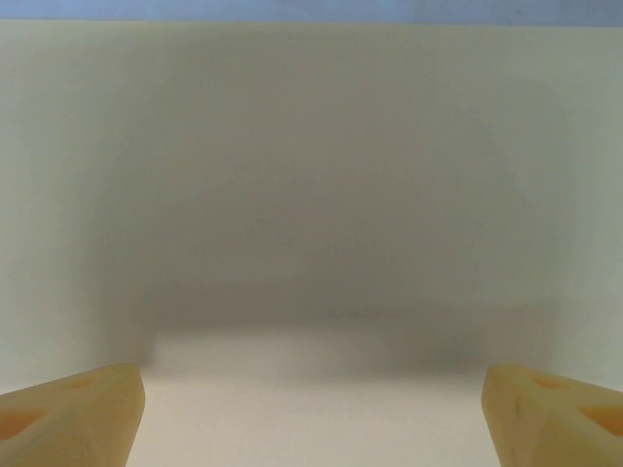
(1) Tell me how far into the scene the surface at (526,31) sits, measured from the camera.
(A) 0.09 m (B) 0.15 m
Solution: A
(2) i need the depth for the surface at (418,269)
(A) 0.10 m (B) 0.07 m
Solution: A
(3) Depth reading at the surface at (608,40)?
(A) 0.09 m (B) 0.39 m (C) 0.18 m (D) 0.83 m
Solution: A
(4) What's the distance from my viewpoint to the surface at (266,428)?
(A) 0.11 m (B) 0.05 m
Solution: A
